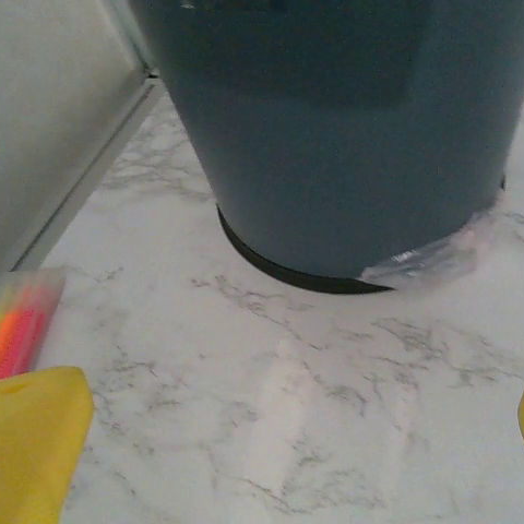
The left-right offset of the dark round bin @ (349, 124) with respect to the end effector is 1.7 centimetres right.
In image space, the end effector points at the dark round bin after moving up.
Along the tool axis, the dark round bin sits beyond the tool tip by 11.5 centimetres.
